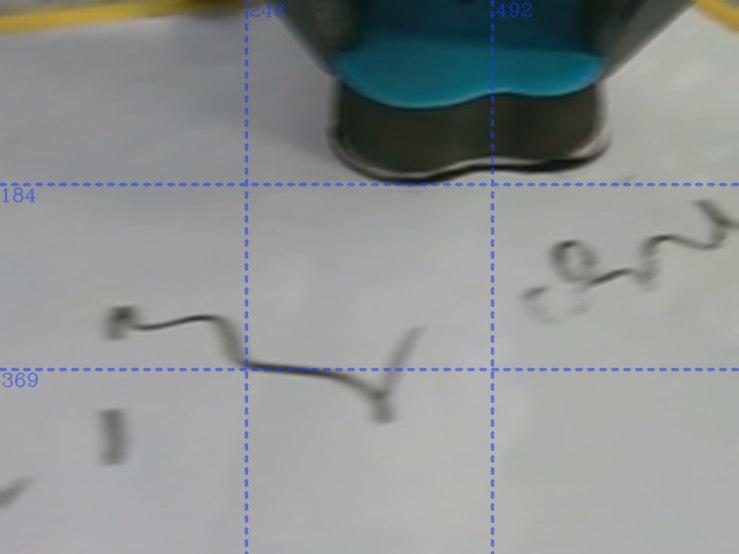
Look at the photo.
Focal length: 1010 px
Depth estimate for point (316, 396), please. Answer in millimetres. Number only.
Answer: 114
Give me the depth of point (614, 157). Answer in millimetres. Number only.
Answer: 145
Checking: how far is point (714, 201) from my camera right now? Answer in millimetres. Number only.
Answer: 142
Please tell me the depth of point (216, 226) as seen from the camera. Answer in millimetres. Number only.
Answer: 130
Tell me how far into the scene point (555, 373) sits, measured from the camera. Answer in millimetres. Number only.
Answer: 119
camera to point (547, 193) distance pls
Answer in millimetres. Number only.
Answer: 138
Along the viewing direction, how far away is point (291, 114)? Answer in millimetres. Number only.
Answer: 144
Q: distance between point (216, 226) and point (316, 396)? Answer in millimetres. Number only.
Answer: 29
